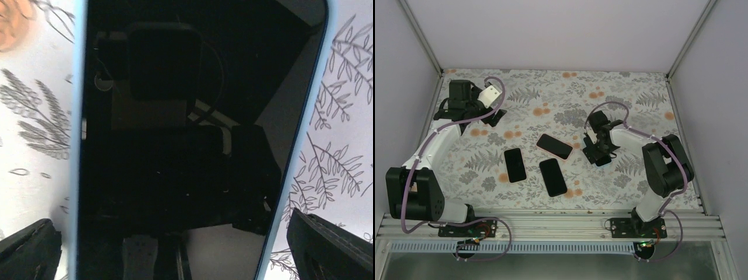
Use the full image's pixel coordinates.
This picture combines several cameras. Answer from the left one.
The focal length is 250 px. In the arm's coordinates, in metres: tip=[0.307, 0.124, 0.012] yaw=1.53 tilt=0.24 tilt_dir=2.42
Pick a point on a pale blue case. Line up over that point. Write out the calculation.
Pale blue case: at (76, 143)
Spot straight below the gripper: (177, 223)
Offset right in the picture ≈ -0.034 m
Offset up in the picture ≈ 0.036 m
Picture right, in the arm's axes = (cos(yaw), sin(yaw)) = (cos(1.53), sin(1.53)) = (0.041, 0.999)
Picture up, in the arm's axes = (-sin(yaw), cos(yaw)) = (-0.999, 0.041)
Move = offset right · picture right + offset up · picture up = -0.034 · (0.041, 0.999) + 0.036 · (-0.999, 0.041) = (-0.037, -0.032) m
Target = tip + move = (0.307, 0.124) + (-0.037, -0.032) = (0.270, 0.092) m
Length of the move = √((-0.037)² + (-0.032)²) = 0.049 m
Lined up before moving (within 0.02 m)? 0.049 ≥ 0.02, so no
